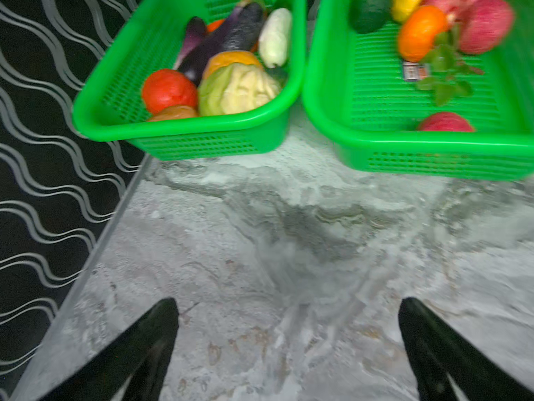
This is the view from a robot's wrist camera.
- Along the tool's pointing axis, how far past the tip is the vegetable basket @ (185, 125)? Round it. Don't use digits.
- Sixteen centimetres
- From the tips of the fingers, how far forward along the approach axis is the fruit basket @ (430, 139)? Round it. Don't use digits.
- Ten centimetres
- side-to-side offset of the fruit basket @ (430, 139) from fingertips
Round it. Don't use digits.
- Ten centimetres to the right
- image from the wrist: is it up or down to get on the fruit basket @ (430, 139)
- Up
